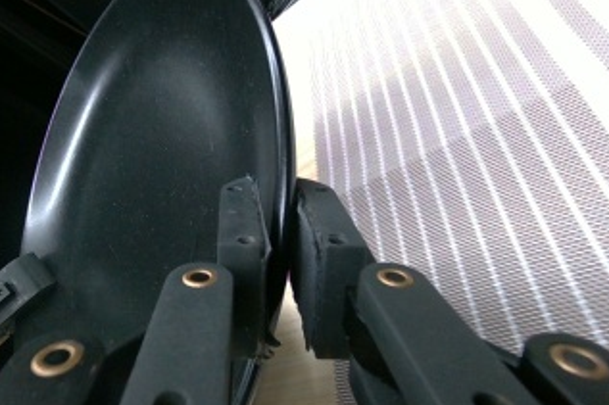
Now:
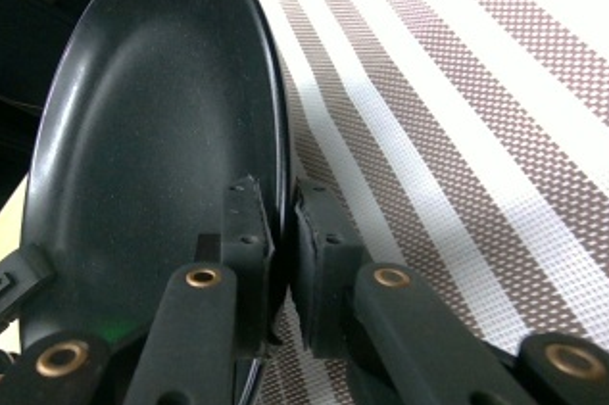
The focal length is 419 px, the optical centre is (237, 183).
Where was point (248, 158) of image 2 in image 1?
moved
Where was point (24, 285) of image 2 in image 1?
moved
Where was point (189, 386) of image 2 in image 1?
on the gripper
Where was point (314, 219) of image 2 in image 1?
on the gripper
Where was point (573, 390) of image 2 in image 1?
on the gripper
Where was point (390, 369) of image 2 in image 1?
on the gripper
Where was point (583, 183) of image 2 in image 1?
out of view
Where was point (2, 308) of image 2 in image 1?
moved
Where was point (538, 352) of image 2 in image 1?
on the gripper
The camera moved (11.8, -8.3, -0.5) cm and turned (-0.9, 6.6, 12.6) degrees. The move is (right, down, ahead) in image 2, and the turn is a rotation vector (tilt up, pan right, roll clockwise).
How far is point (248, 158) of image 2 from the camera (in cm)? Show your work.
Same point in image 1: it moved, so can't triangulate
Depth by eye ≈ 13.5 cm
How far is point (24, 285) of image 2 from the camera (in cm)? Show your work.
Same point in image 1: it moved, so can't triangulate
Depth by eye ≈ 22.2 cm
